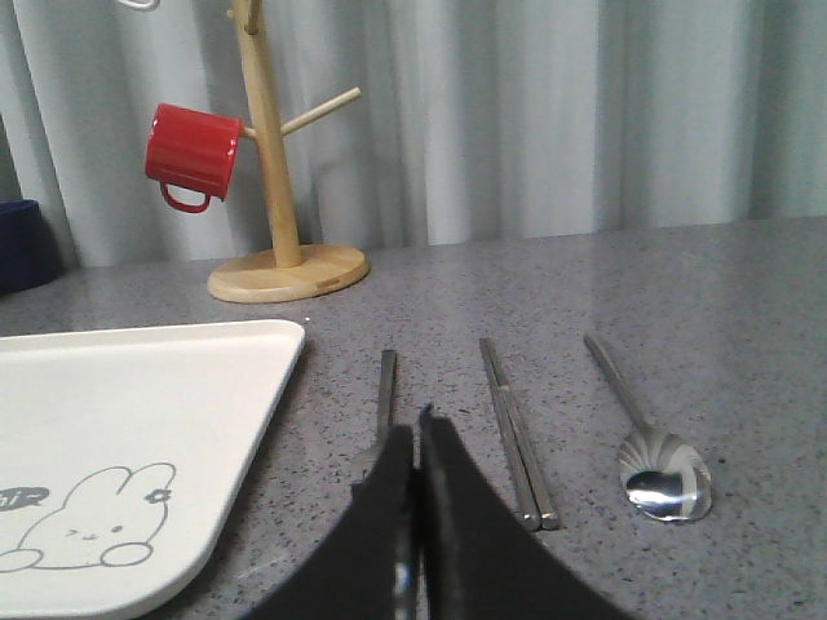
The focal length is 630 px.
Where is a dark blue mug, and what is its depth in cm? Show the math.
Location: (30, 255)
Endpoints: (31, 200), (31, 287)
Size in pixels = 287 - 200 = 87 px
Real size ≈ 8.7 cm
Distance from the camera = focal length * real size / size in pixels = 630 * 8.7 / 87 = 63.0 cm
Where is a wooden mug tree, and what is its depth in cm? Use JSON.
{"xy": [288, 271], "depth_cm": 58.2}
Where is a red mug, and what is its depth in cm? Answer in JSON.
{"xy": [190, 145], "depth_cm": 52.7}
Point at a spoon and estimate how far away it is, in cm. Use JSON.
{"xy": [664, 474], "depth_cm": 27.7}
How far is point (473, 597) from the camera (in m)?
0.064
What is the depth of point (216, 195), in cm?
55.0
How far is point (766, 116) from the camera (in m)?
0.634
